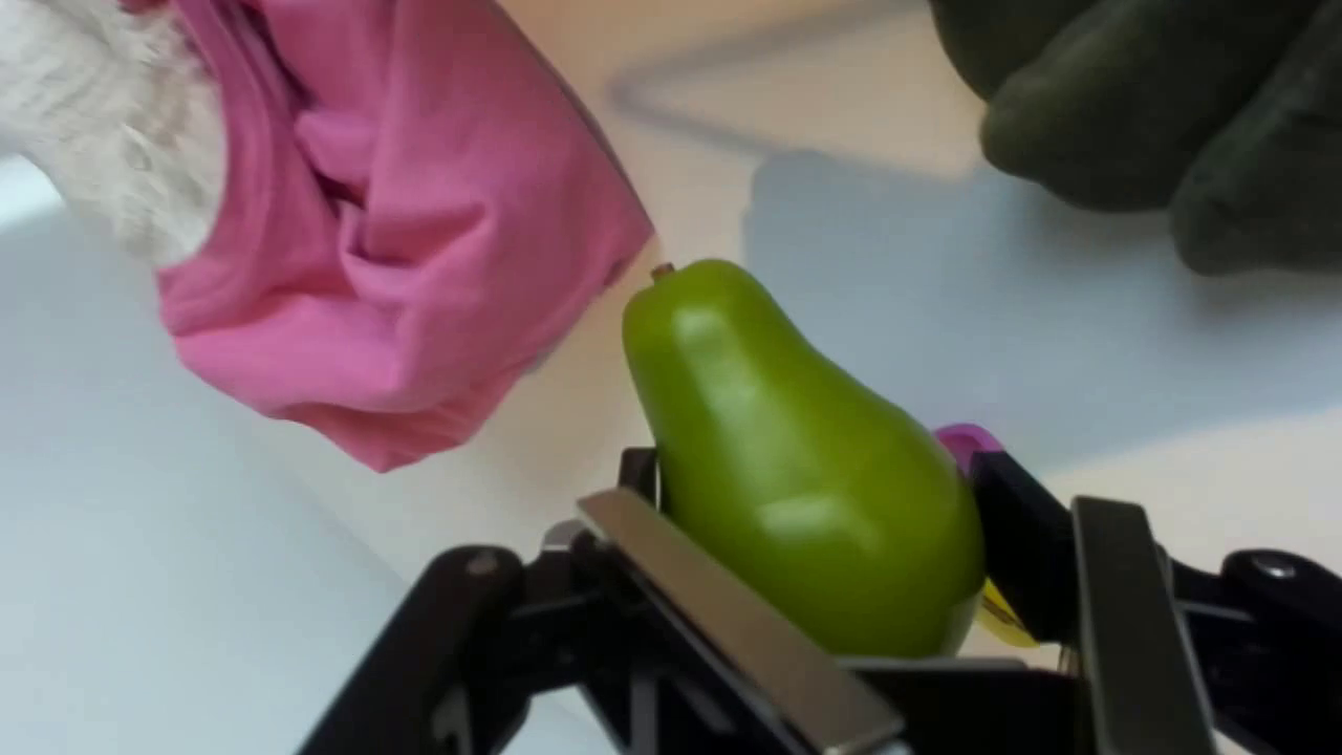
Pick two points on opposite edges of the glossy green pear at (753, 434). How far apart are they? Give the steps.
Actual size ≈ 8.9 cm
Opposite edges: (622, 320), (969, 623)
Size in the image = √((969 - 622)² + (623 - 320)²) = 461 px
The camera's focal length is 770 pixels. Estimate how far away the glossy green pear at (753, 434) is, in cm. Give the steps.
Depth = focal length × actual size / size in the image = 770 × 8.9 / 461 = 14.9 cm
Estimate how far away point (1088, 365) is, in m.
0.22
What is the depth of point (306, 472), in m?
0.58
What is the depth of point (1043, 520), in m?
0.14
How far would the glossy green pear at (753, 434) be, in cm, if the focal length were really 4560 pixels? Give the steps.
Depth = focal length × actual size / size in the image = 4560 × 8.9 / 461 = 88.0 cm
